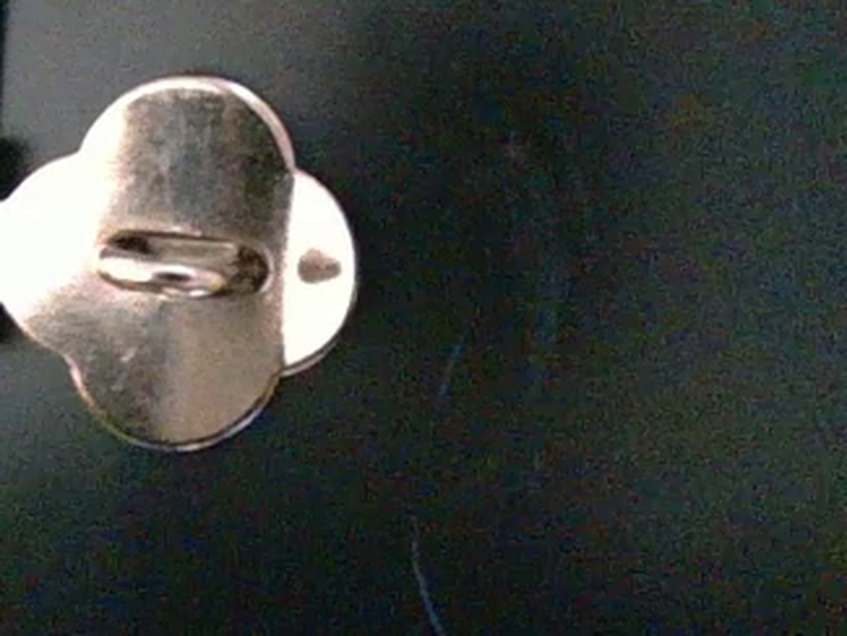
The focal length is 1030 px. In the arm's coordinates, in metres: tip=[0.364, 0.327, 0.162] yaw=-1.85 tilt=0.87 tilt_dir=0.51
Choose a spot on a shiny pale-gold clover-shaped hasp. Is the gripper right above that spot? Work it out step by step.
Shiny pale-gold clover-shaped hasp: at (102, 256)
Spot straight below the gripper: (340, 567)
Gap right in the image ≈ 0.004 m
Gap up in the image ≈ 0.027 m
Image right, in the arm's axes = (cos(yaw), sin(yaw)) = (cos(-1.85), sin(-1.85)) = (-0.276, -0.961)
Image up, in the arm's axes = (-sin(yaw), cos(yaw)) = (0.961, -0.276)
Move = gap right × image right + gap up × image up = 0.004 × (-0.276, -0.961) + 0.027 × (0.961, -0.276) = (0.025, -0.011) m
Goal = tip + move = (0.364, 0.327) + (0.025, -0.011) = (0.389, 0.316) m
Distance to move = √(0.025² + (-0.011)²) = 0.027 m
Lined up (within 0.02 m)? 0.027 ≥ 0.02, so no
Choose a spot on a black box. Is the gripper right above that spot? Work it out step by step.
Black box: at (624, 76)
Spot straight below the gripper: (340, 567)
Gap right in the image ≈ 0.034 m
Gap up in the image ≈ 0.039 m
Image right, in the arm's axes = (cos(yaw), sin(yaw)) = (cos(-1.85), sin(-1.85)) = (-0.276, -0.961)
Image up, in the arm's axes = (-sin(yaw), cos(yaw)) = (0.961, -0.276)
Move = gap right × image right + gap up × image up = 0.034 × (-0.276, -0.961) + 0.039 × (0.961, -0.276) = (0.028, -0.043) m
Goal = tip + move = (0.364, 0.327) + (0.028, -0.043) = (0.392, 0.284) m
Distance to move = √(0.028² + (-0.043)²) = 0.051 m
Lined up (within 0.02 m)? 0.051 ≥ 0.02, so no
